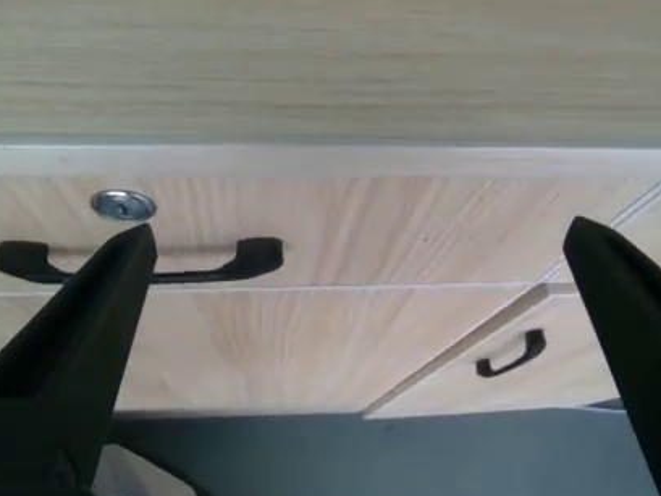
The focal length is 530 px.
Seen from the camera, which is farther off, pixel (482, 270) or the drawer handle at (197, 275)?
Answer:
That's pixel (482, 270).
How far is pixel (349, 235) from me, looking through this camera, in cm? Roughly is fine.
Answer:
23 centimetres or so.
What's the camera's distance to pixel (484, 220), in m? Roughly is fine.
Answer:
It's about 0.22 metres away.
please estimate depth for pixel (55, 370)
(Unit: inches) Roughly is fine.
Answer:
It's about 3 inches away.
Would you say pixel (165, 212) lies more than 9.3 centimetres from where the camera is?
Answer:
yes
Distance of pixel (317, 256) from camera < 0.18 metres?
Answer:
no
